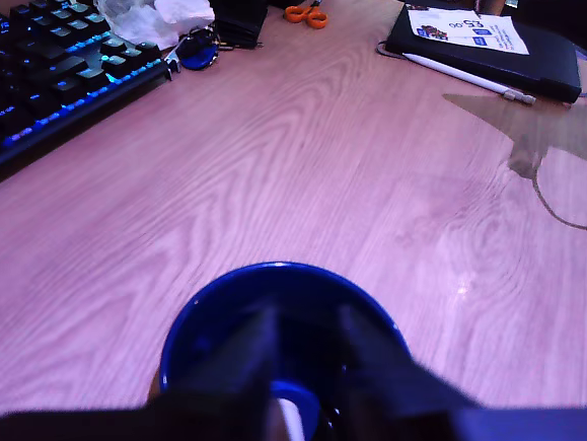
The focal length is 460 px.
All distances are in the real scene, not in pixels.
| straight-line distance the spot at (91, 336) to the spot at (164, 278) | 0.051 m |
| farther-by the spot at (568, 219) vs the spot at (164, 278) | 0.089 m |
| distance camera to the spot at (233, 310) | 0.179 m |
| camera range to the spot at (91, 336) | 0.244 m |
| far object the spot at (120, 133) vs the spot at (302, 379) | The spot at (120, 133) |
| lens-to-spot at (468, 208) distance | 0.359 m |
